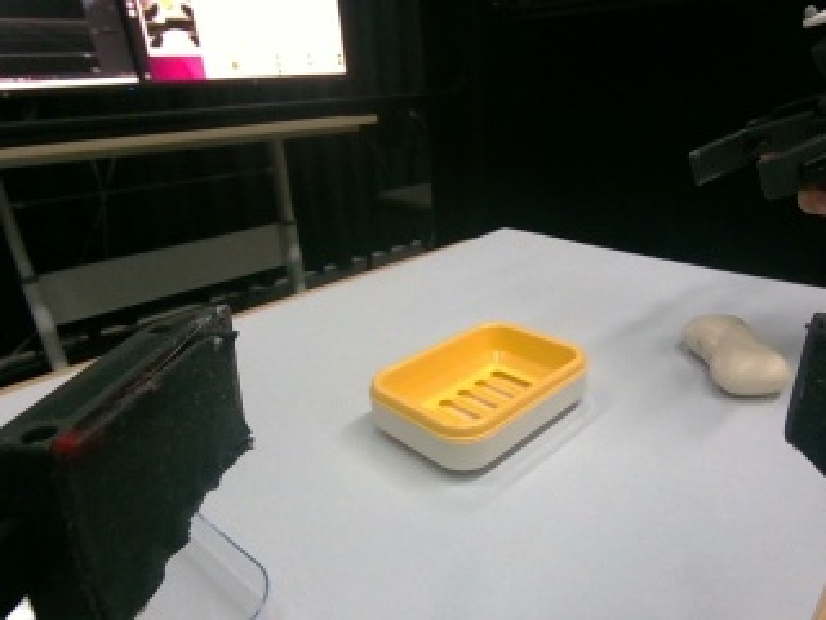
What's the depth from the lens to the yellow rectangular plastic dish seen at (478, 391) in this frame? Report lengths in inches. Close to 15 inches.
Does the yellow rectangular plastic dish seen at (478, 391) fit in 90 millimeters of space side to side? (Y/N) N
